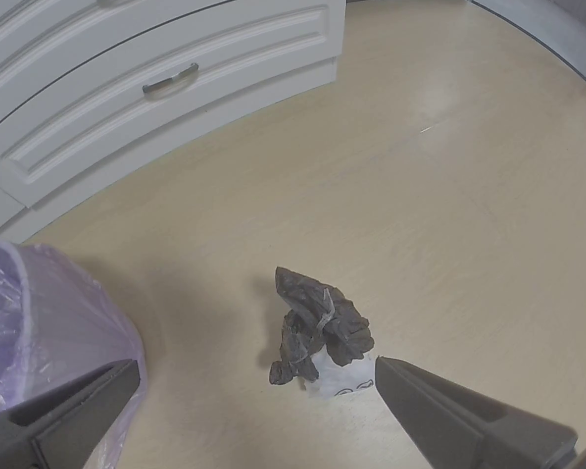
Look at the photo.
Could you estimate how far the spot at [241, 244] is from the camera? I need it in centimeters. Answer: I'd estimate 42.2 cm.
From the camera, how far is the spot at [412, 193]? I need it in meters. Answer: 0.471 m or so.
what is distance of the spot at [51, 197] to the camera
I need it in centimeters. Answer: Around 39.3 cm.
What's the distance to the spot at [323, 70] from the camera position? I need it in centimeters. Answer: Its depth is about 57.3 cm.
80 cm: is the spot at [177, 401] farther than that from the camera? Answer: no
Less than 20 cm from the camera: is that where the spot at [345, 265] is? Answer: no
